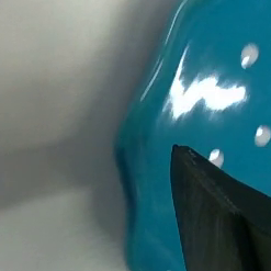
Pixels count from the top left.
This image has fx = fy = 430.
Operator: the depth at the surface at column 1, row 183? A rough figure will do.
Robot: 161 millimetres.
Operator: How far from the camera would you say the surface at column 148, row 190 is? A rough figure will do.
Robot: 174 millimetres.
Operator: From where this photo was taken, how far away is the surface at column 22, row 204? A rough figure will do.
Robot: 167 millimetres.
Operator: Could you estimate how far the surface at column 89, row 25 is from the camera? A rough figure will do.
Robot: 153 millimetres.
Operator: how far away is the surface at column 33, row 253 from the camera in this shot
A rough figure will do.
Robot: 175 millimetres.
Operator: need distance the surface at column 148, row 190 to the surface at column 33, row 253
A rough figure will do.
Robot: 54 millimetres.
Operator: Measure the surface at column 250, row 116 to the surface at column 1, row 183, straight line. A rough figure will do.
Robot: 103 millimetres.
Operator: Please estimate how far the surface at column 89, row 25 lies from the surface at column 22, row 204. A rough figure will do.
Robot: 74 millimetres.
